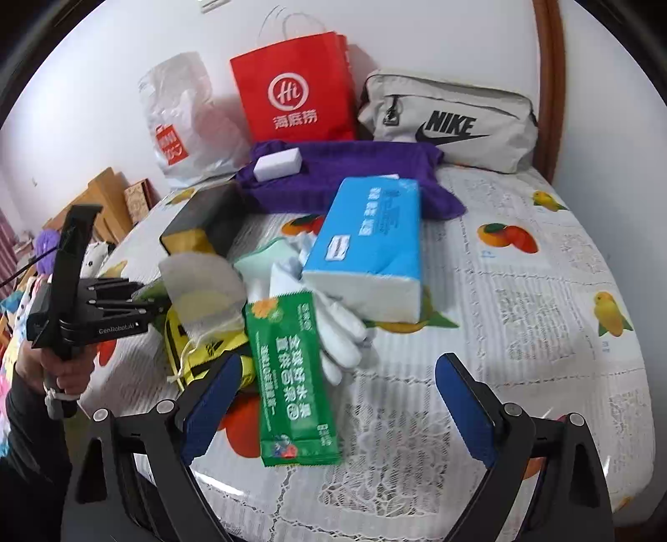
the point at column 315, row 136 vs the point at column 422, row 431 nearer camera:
the point at column 422, row 431
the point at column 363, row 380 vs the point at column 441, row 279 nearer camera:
the point at column 363, row 380
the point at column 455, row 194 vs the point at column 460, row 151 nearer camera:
the point at column 455, row 194
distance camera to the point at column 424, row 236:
279mm
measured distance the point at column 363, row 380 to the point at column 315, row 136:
487mm
